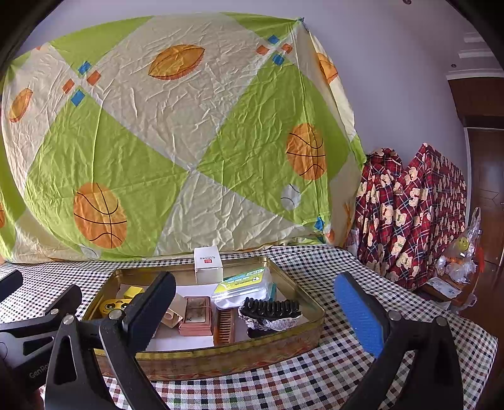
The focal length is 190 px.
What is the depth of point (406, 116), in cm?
66.2
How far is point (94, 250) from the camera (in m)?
0.367
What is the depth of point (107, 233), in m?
0.359
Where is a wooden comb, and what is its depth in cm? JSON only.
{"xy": [226, 318], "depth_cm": 23.0}
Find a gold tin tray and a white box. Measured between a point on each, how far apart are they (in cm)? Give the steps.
Gold tin tray: pixel (240, 356), depth ≈ 15.3 cm
White box: pixel (209, 271), depth ≈ 26.2 cm
Offset across the image ≈ 7.8 cm
Depth offset = 26.2 − 15.3 = 10.9 cm
Distance = √(offset across the image² + depth offset²) = √(7.8² + 10.9²) = 13.4 cm
